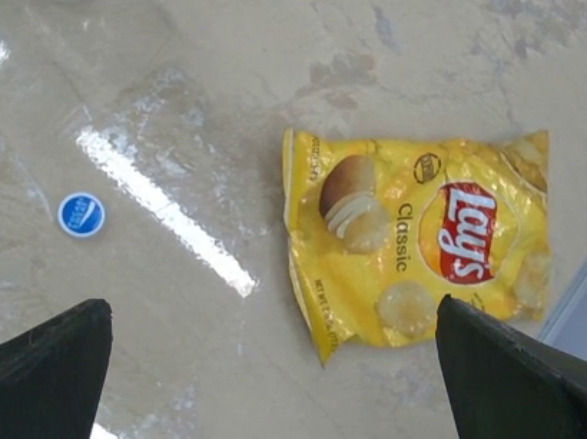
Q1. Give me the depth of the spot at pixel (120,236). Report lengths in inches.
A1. approximately 15.0in

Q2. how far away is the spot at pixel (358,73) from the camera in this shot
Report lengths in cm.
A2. approximately 45.3cm

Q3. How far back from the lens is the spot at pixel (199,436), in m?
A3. approximately 0.394m

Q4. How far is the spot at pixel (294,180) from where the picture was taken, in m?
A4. approximately 0.396m

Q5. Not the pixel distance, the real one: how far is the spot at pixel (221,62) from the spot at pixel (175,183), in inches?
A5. approximately 3.8in

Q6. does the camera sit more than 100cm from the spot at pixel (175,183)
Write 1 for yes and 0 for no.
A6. 0

